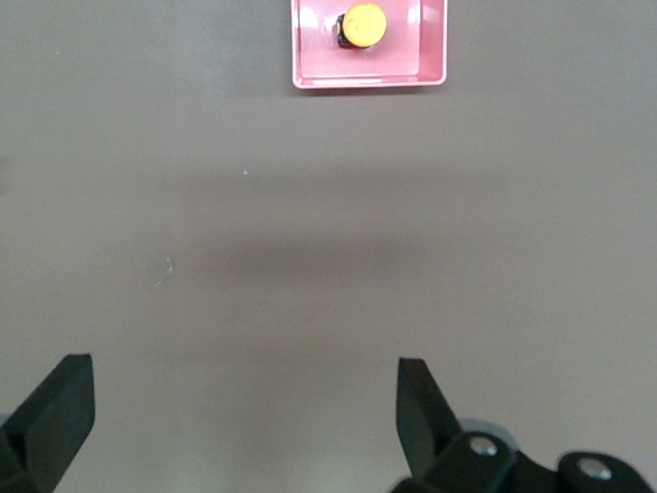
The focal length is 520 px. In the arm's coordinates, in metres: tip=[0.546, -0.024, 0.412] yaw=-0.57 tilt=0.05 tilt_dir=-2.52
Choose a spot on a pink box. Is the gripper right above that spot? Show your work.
Pink box: pixel (305, 48)
Going straight down, the gripper lands at: (277, 175)
Error right in the picture ≈ 0.031 m
Error up in the picture ≈ 0.136 m
Picture right, in the arm's axes = (cos(yaw), sin(yaw)) = (cos(-0.57), sin(-0.57)) = (0.842, -0.540)
Picture up, in the arm's axes = (-sin(yaw), cos(yaw)) = (0.540, 0.842)
Move = error right · picture right + error up · picture up = 0.031 · (0.842, -0.540) + 0.136 · (0.540, 0.842) = (0.100, 0.098) m
Goal = tip + move = (0.546, -0.024) + (0.100, 0.098) = (0.646, 0.074) m
Length of the move = √(0.100² + 0.098²) = 0.140 m
Lined up (within 0.02 m)? 0.140 ≥ 0.02, so no
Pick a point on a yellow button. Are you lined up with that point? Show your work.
Yellow button: pixel (360, 23)
Going straight down, the gripper lands at: (277, 175)
Error right in the picture ≈ 0.078 m
Error up in the picture ≈ 0.151 m
Picture right, in the arm's axes = (cos(yaw), sin(yaw)) = (cos(-0.57), sin(-0.57)) = (0.842, -0.540)
Picture up, in the arm's axes = (-sin(yaw), cos(yaw)) = (0.540, 0.842)
Move = error right · picture right + error up · picture up = 0.078 · (0.842, -0.540) + 0.151 · (0.540, 0.842) = (0.147, 0.085) m
Goal = tip + move = (0.546, -0.024) + (0.147, 0.085) = (0.693, 0.061) m
Length of the move = √(0.147² + 0.085²) = 0.170 m
Lined up (within 0.02 m)? 0.170 ≥ 0.02, so no
